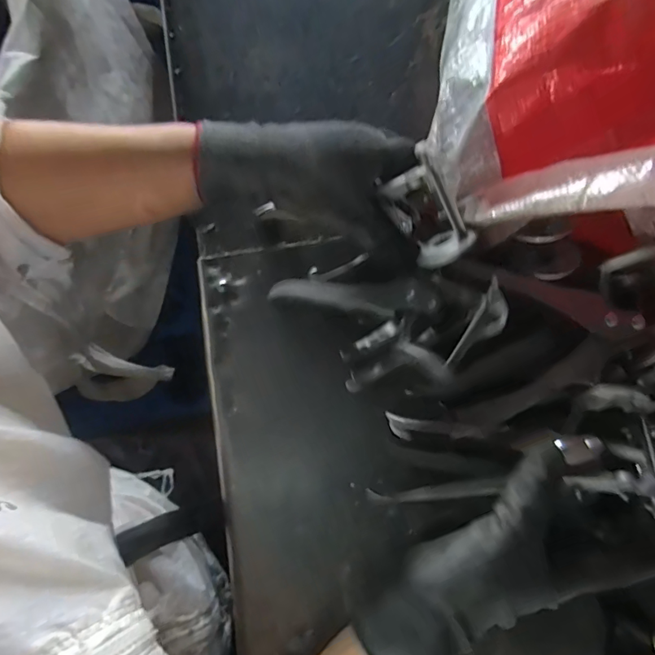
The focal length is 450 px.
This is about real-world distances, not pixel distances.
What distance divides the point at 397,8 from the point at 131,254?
669 mm

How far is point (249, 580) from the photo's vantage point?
1.066 ft

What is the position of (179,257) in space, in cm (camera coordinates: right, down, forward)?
(-34.4, -16.2, 105.6)

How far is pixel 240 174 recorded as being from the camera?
26.2 cm

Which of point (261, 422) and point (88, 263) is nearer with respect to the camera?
point (261, 422)

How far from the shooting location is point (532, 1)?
27.0cm

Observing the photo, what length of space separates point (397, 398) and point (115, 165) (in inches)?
9.11

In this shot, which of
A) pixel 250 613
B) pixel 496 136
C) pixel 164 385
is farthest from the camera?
pixel 164 385

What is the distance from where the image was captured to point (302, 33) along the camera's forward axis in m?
0.411

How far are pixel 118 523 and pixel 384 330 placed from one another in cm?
23.2

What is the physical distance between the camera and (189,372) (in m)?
1.024

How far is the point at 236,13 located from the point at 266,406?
1.188 feet

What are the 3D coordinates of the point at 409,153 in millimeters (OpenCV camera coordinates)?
(56, -119, 309)

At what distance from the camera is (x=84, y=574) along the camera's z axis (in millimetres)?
183

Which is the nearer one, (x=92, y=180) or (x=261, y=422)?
(x=92, y=180)

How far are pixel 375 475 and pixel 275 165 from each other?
216 millimetres

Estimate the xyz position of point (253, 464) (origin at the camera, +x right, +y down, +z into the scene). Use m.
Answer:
(-0.056, 0.104, 0.343)

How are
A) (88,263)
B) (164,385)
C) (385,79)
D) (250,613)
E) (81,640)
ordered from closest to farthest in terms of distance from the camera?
(81,640)
(250,613)
(385,79)
(88,263)
(164,385)

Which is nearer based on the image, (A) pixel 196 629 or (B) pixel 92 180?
(B) pixel 92 180

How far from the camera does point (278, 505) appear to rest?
33.6cm

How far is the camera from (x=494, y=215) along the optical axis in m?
0.275

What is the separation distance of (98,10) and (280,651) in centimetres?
100.3

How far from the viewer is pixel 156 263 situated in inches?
38.70
